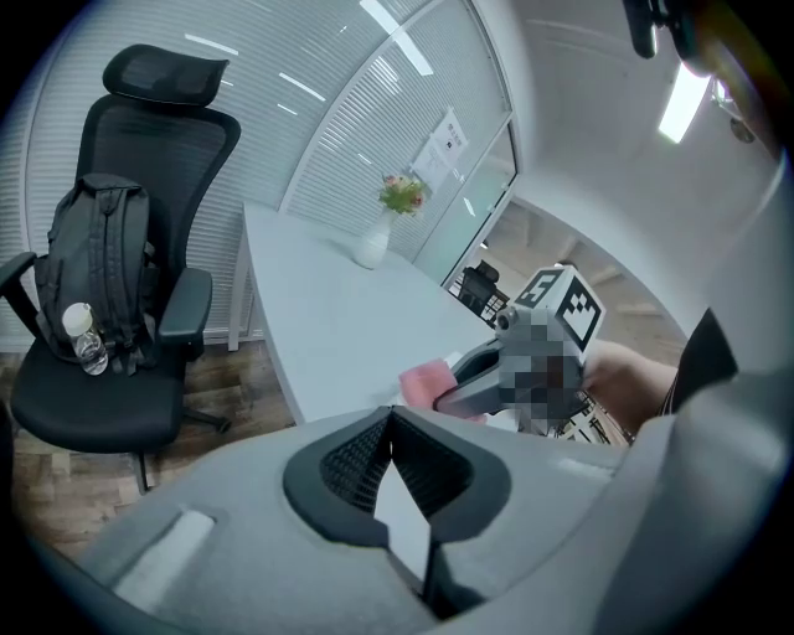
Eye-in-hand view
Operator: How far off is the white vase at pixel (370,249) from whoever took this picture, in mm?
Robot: ~572 millimeters
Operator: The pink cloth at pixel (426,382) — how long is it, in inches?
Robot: ~2 inches
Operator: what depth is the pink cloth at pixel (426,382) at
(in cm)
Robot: ~18 centimeters
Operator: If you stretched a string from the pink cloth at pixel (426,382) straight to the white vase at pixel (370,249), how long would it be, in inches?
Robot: ~19 inches
